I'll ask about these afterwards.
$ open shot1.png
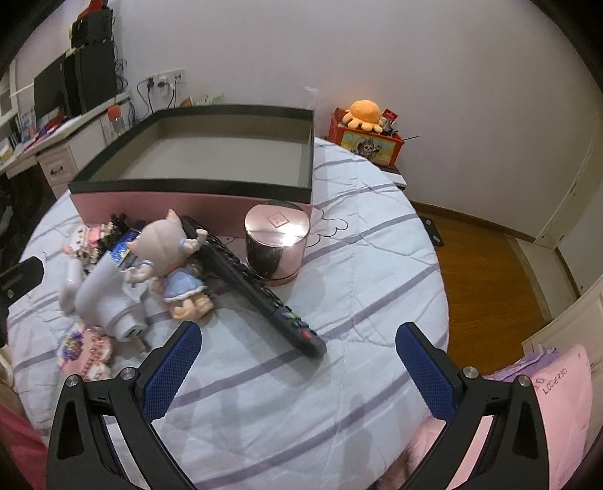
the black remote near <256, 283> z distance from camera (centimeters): 14.8
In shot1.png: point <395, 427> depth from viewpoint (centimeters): 11.8
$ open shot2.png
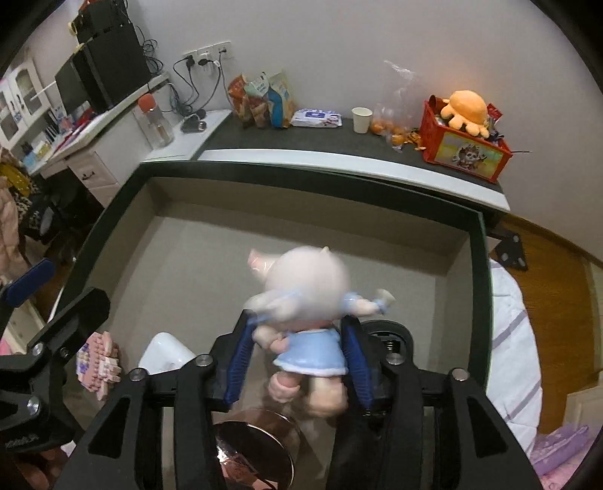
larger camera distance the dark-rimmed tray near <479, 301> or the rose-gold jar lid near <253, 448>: dark-rimmed tray
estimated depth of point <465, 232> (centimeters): 12.6
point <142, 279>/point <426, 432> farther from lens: point <142, 279>
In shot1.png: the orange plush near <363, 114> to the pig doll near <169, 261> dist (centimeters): 102.9
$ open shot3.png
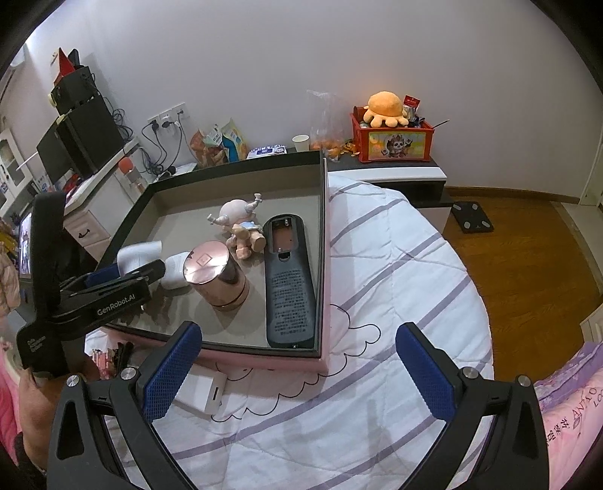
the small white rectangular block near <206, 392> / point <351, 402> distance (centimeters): 11.4
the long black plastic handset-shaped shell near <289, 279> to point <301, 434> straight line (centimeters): 13.4
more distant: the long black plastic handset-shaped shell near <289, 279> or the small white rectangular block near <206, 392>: long black plastic handset-shaped shell
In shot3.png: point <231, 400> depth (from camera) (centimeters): 16.5
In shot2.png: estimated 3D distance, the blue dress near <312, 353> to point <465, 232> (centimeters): 12.6
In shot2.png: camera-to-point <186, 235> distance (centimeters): 19.2
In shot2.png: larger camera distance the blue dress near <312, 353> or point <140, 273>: point <140, 273>
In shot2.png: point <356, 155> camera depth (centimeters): 70.3
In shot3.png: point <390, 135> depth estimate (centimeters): 77.7
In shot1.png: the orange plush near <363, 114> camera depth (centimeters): 85.2
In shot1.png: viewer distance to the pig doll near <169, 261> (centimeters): 14.1
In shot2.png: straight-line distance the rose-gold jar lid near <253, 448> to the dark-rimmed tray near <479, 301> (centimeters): 13.3
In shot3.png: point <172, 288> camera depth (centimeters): 23.5
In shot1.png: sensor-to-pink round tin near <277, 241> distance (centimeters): 15.0
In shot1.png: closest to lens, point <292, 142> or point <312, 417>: point <312, 417>
